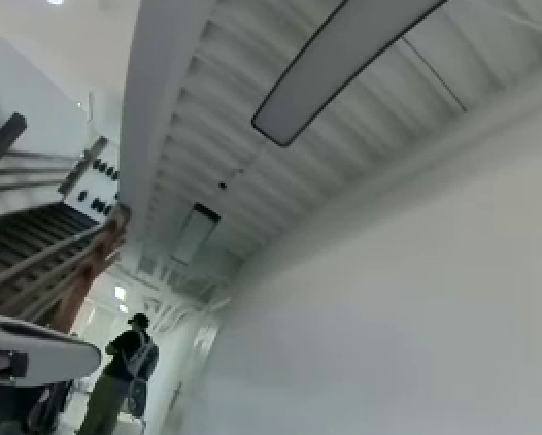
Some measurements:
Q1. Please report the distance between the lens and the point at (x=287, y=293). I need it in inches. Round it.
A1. Close to 74 inches.

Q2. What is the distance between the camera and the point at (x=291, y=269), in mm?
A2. Depth: 2066 millimetres.

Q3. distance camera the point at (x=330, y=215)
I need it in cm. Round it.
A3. That's 201 centimetres.

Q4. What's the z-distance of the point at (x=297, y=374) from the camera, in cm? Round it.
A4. 122 centimetres, roughly.

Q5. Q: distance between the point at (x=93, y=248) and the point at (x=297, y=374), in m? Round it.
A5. 2.27 metres or so.

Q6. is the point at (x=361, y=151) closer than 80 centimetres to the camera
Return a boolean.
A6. false

